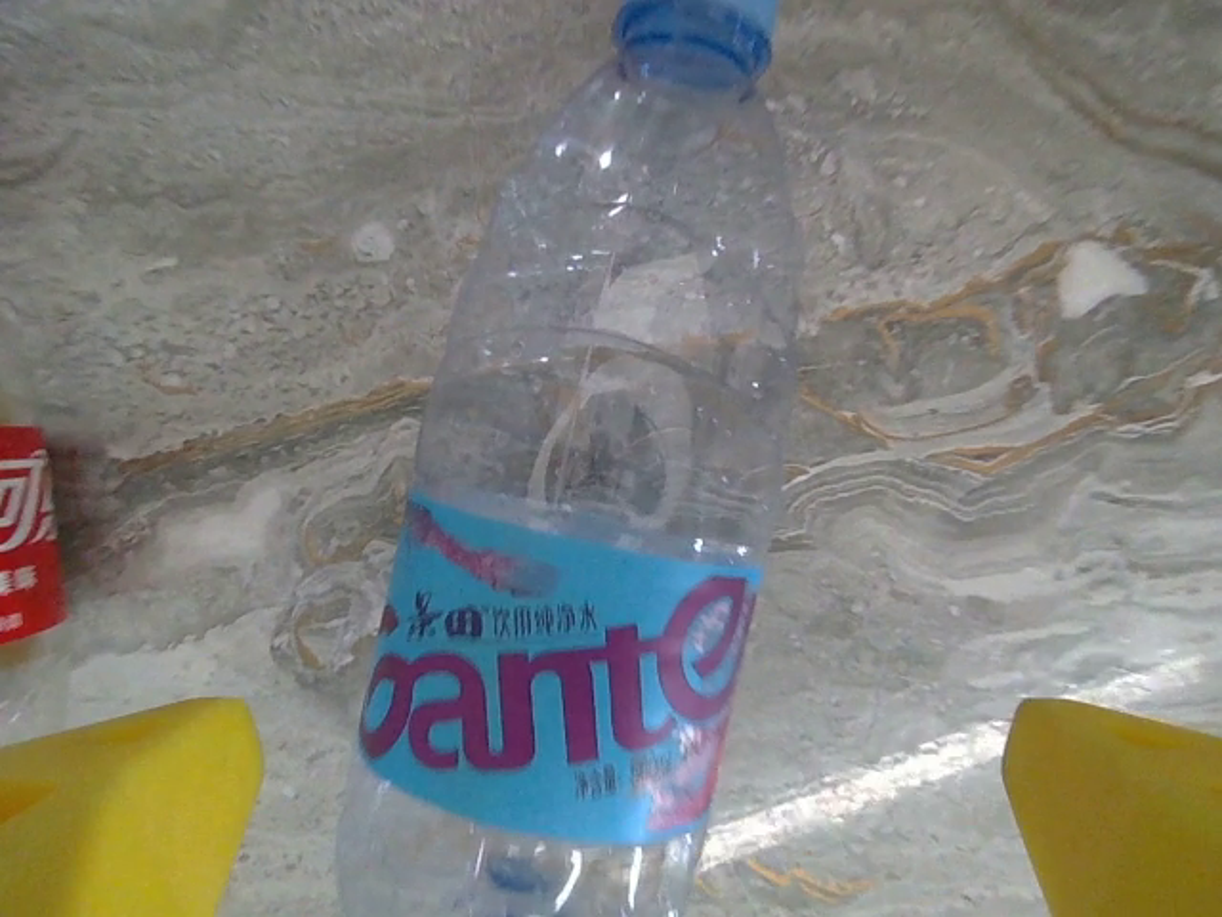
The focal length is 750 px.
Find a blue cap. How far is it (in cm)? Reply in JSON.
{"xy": [697, 29], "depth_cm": 14.1}
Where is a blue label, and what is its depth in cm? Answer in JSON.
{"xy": [564, 698], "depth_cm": 11.7}
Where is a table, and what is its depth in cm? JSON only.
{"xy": [993, 230], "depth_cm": 18.4}
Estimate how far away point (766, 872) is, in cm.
19.0
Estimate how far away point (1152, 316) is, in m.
0.184
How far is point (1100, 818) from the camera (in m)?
0.076
